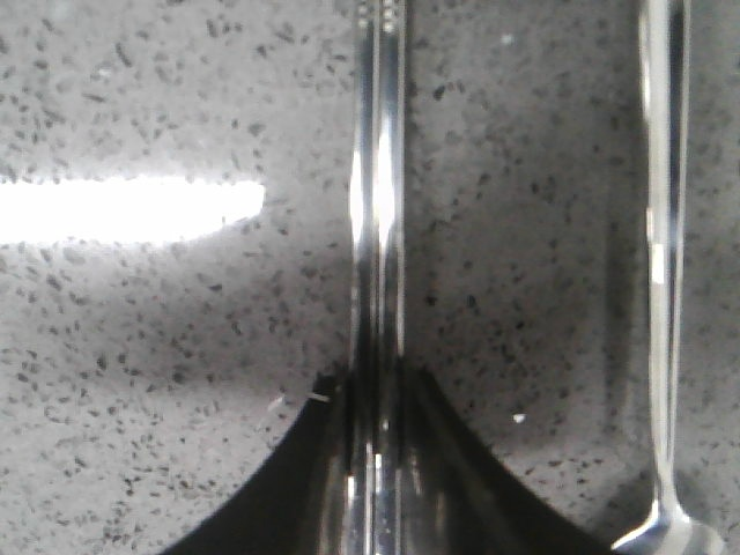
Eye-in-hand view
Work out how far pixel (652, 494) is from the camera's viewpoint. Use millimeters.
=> Its depth is about 138 mm.
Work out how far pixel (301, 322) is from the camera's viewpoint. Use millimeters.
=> Its depth is about 118 mm.
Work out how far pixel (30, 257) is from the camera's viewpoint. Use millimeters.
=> Its depth is about 110 mm.
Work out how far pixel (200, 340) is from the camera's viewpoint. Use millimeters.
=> Its depth is about 118 mm.
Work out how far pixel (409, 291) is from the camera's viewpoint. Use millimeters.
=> Its depth is about 117 mm.
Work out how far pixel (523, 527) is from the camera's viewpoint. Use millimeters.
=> Its depth is about 65 mm.
